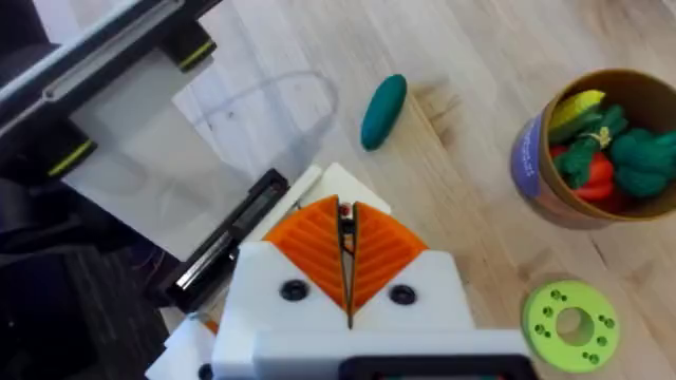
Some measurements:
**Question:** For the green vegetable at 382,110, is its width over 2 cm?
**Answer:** Yes.

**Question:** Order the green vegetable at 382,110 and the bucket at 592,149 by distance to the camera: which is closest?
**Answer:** The bucket, I think.

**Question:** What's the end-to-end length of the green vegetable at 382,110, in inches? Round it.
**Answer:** 4 in or so.

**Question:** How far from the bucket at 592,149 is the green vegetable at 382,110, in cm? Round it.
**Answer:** Around 20 cm.

